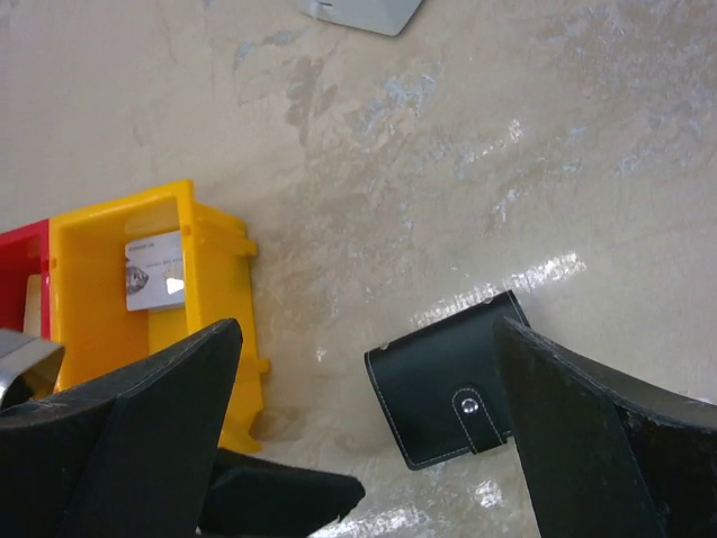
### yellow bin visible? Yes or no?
yes

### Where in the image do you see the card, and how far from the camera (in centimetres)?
(152, 270), 34.1 cm

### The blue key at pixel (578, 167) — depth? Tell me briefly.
No blue key in view, so I can't say.

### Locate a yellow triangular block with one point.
I can't tell, because I don't see any yellow triangular block.

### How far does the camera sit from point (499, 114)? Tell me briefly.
Point (499, 114) has a depth from the camera of 29.7 cm.

